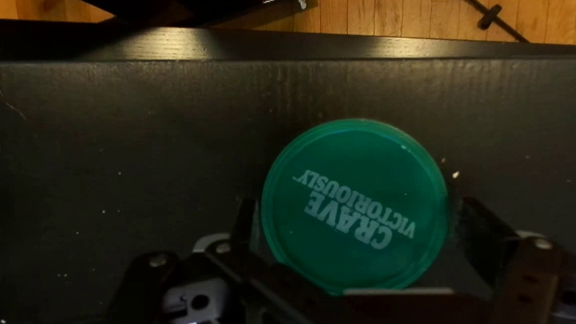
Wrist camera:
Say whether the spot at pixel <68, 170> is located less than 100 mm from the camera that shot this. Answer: No.
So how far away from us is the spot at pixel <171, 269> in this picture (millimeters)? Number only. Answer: 103
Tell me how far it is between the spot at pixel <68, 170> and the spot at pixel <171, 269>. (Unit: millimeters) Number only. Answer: 130
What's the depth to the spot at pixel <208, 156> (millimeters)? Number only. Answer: 188
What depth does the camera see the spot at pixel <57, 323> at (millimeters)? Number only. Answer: 216
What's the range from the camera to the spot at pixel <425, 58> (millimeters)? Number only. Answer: 169
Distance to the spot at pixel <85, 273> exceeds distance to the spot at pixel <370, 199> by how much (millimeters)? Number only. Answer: 43
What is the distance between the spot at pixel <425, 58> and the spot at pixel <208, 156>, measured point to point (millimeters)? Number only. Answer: 115
